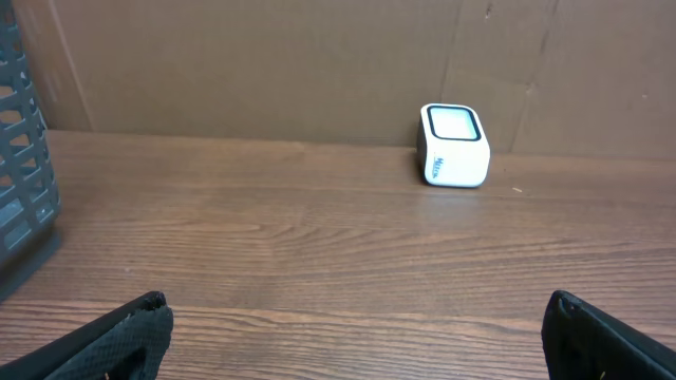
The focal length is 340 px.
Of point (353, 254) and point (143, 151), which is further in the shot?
point (143, 151)

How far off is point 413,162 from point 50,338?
0.491 meters

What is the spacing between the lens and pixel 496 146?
0.629 meters

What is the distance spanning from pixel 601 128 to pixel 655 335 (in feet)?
1.415

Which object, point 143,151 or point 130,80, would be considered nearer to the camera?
point 143,151

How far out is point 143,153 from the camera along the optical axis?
0.551 m

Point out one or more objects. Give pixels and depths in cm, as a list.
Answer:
- brown cardboard wall [316, 63]: 57.3 cm

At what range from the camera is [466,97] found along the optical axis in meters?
0.587

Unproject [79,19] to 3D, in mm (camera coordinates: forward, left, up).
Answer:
(567, 433, 287)

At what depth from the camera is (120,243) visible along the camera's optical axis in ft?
1.198

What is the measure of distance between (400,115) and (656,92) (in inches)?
16.70

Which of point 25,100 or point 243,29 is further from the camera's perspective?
point 243,29

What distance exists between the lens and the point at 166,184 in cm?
47.3

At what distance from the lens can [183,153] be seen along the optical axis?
55.8 centimetres

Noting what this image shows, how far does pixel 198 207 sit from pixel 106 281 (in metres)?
0.134

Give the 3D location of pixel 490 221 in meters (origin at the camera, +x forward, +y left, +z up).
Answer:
(0.433, -0.192, -0.038)

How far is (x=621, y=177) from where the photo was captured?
0.559m

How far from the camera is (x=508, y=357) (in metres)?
0.270
